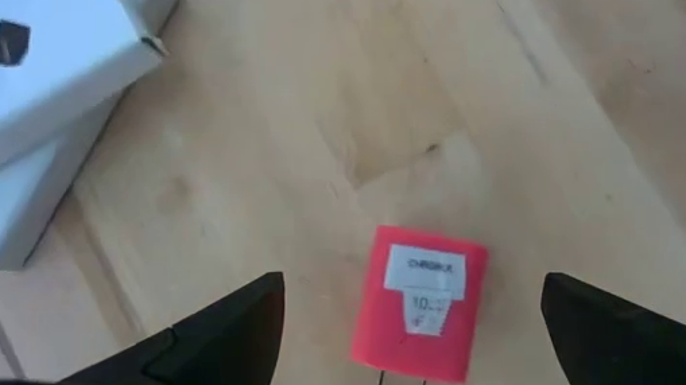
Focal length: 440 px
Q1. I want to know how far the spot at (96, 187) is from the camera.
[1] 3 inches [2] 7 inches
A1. [2]

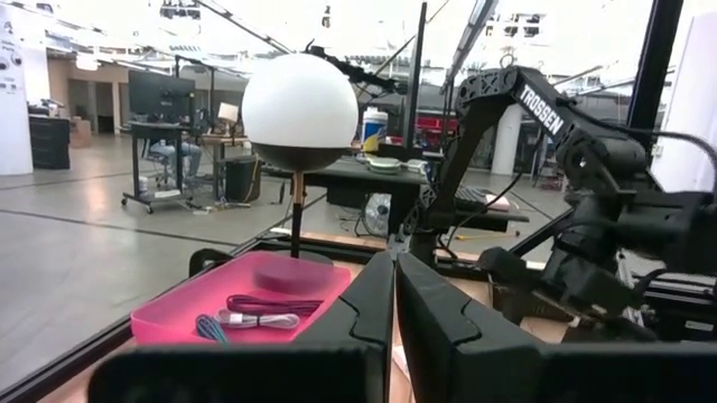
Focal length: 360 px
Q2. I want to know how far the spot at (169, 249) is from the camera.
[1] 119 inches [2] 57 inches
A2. [1]

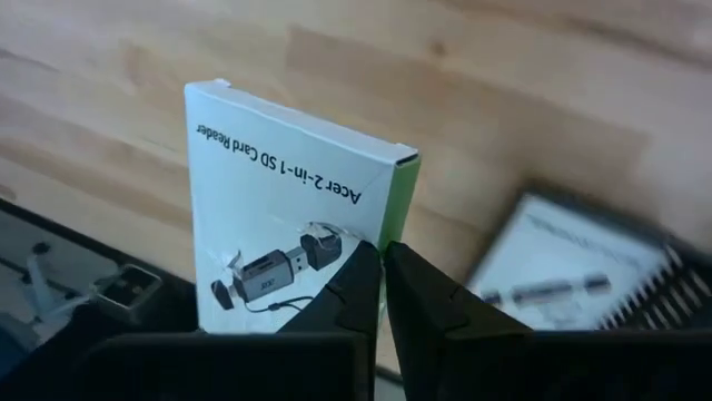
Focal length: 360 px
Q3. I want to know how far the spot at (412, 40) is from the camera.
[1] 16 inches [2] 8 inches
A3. [2]

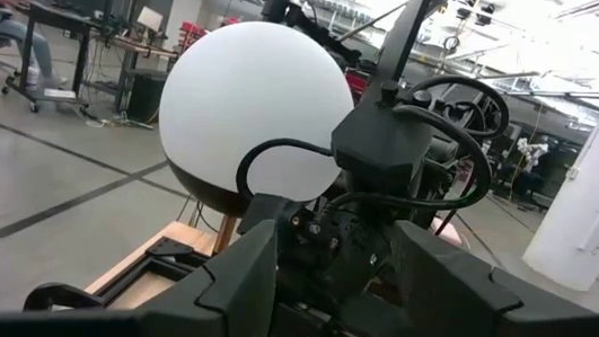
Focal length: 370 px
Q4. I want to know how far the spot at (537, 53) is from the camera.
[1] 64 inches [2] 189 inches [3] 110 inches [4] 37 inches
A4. [2]

